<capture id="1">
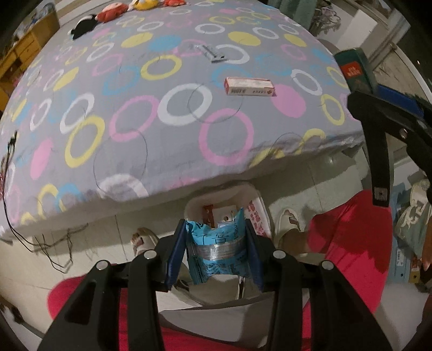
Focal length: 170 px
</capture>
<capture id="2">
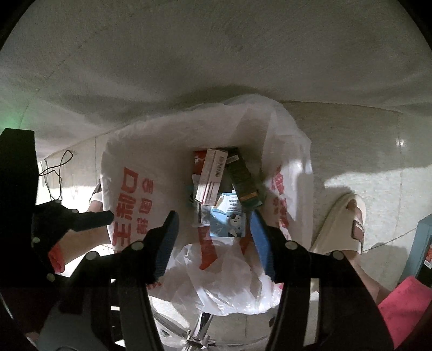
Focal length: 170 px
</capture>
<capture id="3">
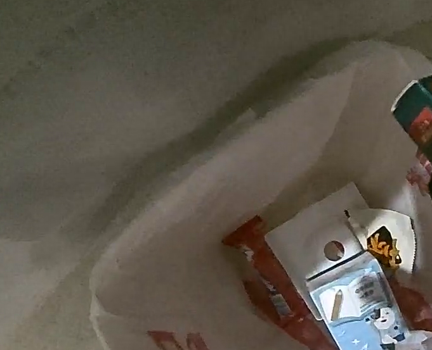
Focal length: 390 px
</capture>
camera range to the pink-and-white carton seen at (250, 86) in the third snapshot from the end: 28.2 centimetres
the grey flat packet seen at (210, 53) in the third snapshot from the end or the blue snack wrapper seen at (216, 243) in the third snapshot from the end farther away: the grey flat packet
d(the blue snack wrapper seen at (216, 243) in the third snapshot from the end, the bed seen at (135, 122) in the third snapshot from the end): 26.6 centimetres
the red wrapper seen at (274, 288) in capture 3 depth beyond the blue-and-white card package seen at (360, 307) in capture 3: 5.1 centimetres
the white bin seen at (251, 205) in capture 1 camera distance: 53.8 centimetres
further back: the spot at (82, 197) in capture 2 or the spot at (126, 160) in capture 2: the spot at (82, 197) in capture 2
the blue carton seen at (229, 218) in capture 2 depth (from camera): 31.0 centimetres
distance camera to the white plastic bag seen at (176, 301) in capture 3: 24.3 centimetres
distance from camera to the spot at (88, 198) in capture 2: 50.2 centimetres
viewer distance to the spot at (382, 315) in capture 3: 29.3 centimetres
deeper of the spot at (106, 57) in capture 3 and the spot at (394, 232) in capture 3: the spot at (394, 232) in capture 3
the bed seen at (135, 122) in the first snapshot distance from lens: 26.3 centimetres
